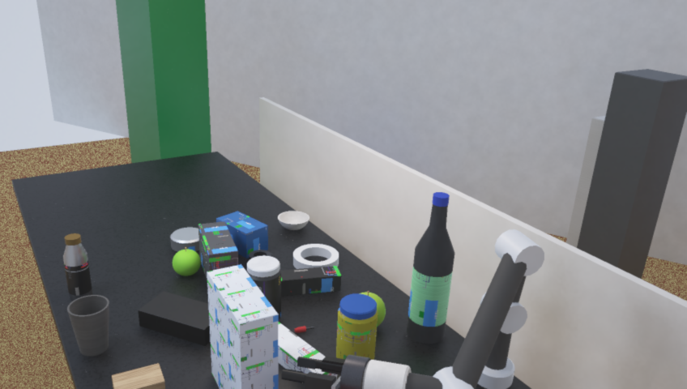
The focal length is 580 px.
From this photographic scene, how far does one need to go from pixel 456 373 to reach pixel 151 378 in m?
0.479

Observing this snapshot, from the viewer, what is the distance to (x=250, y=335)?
0.841 metres

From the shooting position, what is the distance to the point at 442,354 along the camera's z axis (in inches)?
43.86

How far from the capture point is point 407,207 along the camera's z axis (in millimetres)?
1553

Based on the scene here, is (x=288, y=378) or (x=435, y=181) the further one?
(x=435, y=181)

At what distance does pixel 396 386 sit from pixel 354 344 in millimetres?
211

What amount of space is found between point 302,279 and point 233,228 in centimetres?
26.2

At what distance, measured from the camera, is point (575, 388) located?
117.9 cm

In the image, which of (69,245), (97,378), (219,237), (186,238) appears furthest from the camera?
(186,238)

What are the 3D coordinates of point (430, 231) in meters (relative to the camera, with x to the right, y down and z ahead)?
(0.162, 0.069, 1.081)

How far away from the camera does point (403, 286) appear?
1.628m

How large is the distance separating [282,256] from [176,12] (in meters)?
1.180

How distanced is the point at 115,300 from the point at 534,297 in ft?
2.920

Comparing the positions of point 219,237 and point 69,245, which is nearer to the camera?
point 69,245

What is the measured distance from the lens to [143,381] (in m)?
0.922

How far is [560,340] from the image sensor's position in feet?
3.909

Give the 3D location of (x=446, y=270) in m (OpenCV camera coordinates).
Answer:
(0.194, 0.142, 1.088)

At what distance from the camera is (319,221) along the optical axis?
1.983 metres

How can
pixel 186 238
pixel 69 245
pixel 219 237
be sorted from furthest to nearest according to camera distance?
pixel 186 238 > pixel 219 237 > pixel 69 245

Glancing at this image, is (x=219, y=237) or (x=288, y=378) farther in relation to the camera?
(x=219, y=237)

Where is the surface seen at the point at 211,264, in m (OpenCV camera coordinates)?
(-0.286, 0.152, 1.256)

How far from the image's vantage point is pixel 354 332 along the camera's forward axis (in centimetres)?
102.8

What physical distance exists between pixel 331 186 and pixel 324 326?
750 mm
